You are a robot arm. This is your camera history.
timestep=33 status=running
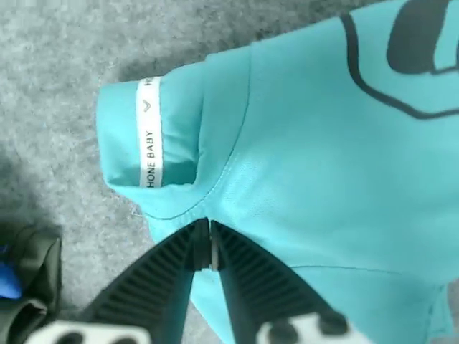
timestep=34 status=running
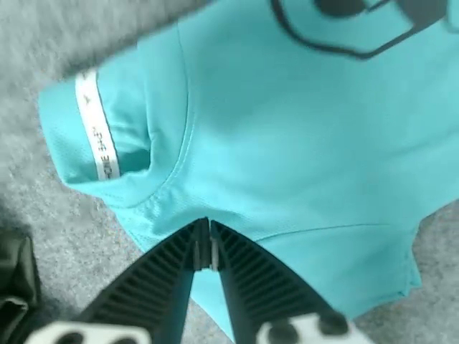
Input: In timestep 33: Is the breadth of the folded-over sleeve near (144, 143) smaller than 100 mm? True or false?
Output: True.
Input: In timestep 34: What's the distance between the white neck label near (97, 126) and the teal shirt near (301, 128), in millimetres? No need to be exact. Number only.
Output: 98
